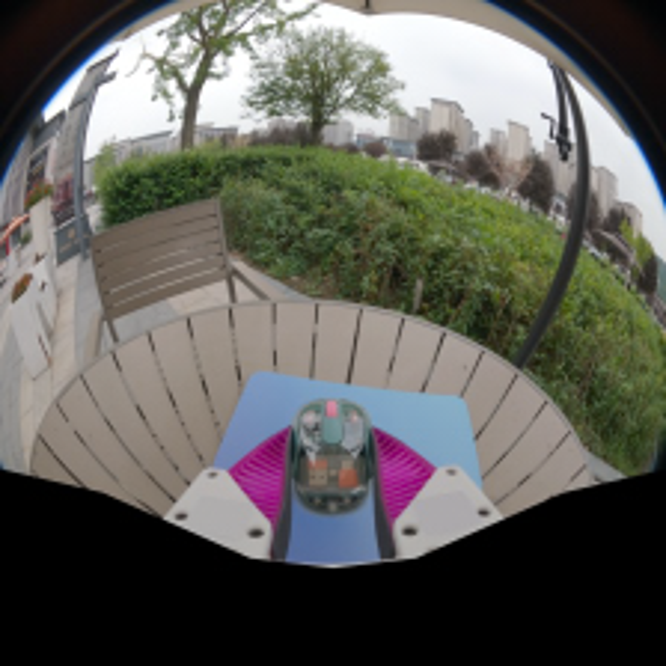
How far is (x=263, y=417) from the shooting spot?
0.247 m

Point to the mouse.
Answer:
[331, 453]

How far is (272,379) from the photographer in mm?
289

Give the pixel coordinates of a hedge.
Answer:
(417, 224)

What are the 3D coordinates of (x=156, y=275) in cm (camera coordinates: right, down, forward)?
(-55.7, -17.9, 66.3)

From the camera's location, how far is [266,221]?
78.12 inches

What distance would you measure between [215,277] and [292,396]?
0.669 meters

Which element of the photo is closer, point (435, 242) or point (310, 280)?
point (435, 242)

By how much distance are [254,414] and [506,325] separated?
139.4cm

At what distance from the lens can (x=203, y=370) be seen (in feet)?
0.959

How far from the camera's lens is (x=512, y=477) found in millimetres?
200

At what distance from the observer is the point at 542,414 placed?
26.7cm

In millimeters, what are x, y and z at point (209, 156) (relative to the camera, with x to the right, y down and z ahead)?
(-1513, -2151, 2348)

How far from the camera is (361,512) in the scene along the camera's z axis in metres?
0.179

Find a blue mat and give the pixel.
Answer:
(298, 402)

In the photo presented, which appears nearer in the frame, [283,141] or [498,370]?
[498,370]

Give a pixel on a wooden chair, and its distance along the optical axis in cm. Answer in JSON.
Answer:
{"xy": [156, 257], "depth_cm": 65.0}

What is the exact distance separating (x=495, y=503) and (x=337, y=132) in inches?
229.82

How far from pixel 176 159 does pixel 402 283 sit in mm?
2829

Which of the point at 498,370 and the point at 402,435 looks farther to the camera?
the point at 498,370

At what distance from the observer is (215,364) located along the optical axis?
302mm
